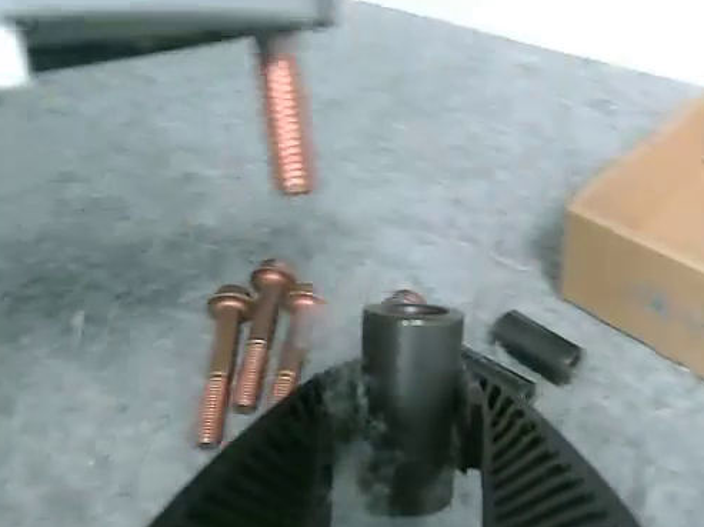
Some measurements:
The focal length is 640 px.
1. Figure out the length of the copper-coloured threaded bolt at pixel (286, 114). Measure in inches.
approx. 1.2 inches
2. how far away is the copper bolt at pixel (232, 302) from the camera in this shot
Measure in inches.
approx. 11.0 inches
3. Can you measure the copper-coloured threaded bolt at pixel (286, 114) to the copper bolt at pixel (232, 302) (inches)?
approx. 6.7 inches
